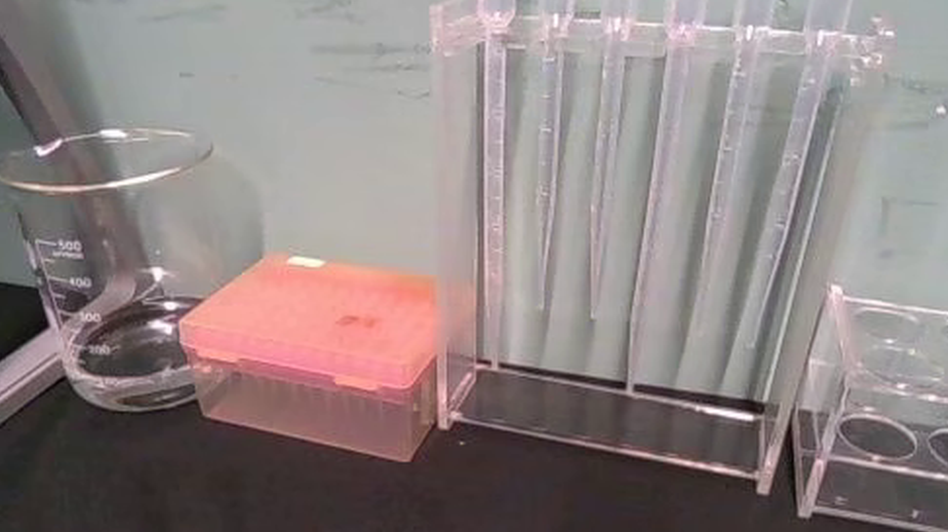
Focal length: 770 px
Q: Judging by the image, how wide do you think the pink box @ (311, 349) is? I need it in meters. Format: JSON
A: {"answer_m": 0.118}
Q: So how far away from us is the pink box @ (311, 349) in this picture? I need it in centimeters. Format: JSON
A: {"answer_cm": 33.8}
